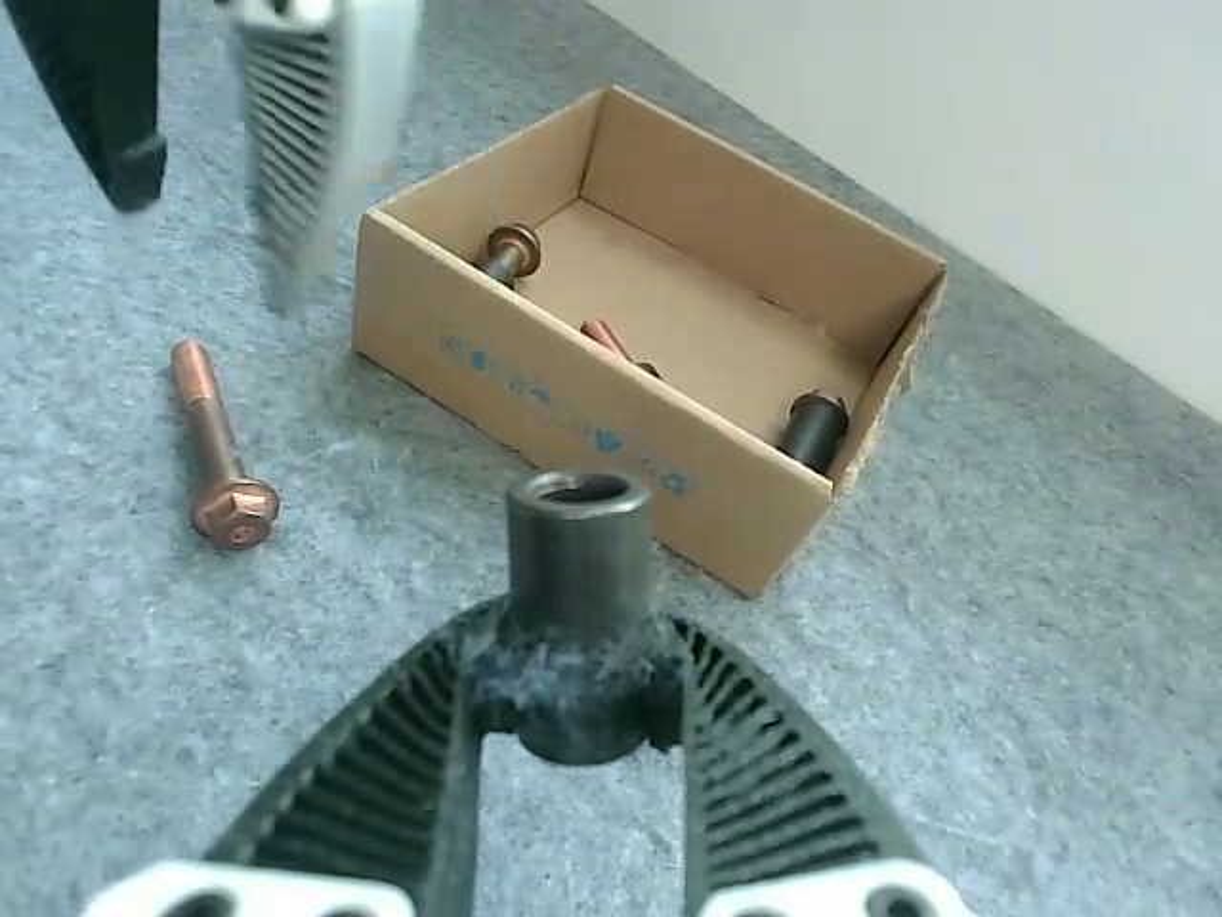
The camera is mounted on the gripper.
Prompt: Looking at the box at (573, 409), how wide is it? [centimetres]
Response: 15.9

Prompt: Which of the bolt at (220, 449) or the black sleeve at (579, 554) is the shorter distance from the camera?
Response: black sleeve

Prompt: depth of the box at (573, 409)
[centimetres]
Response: 24.2

